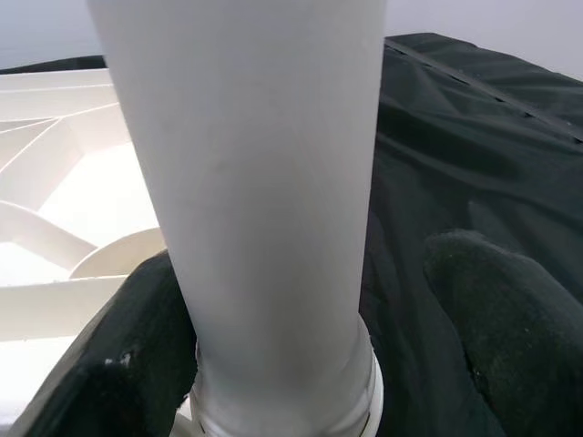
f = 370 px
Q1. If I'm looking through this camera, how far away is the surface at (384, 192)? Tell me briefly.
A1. I'd estimate 24.2 cm.

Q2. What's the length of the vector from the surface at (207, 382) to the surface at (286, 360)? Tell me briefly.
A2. Somewhere around 2.2 cm.

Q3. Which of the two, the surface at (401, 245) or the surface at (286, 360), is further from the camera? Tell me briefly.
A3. The more distant is the surface at (401, 245).

